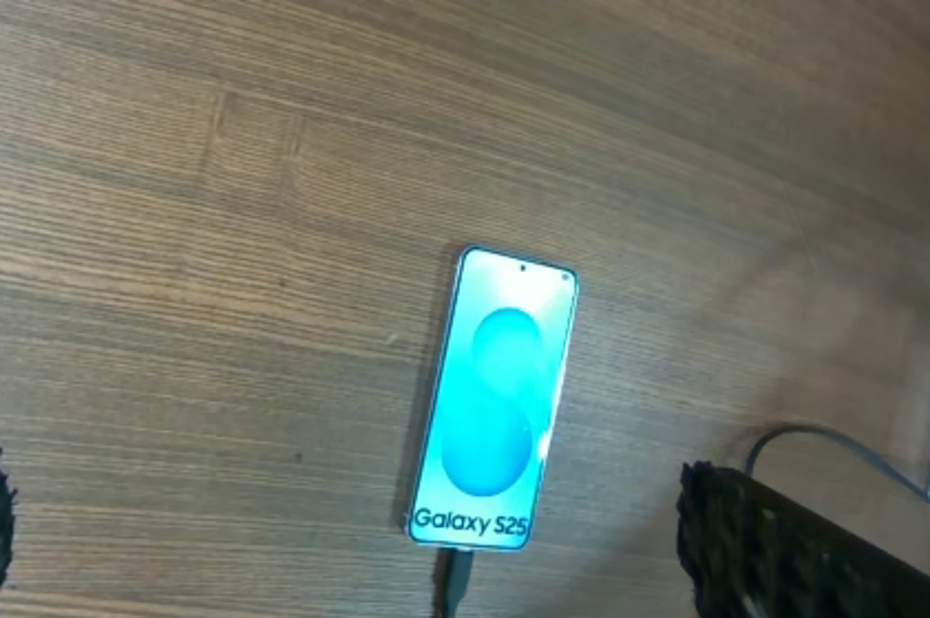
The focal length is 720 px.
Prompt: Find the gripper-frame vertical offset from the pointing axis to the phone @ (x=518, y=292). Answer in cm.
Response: Down: 10.7 centimeters

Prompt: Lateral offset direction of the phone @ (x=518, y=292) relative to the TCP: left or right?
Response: Right

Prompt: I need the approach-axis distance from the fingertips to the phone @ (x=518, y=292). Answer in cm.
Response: 24.3 centimeters

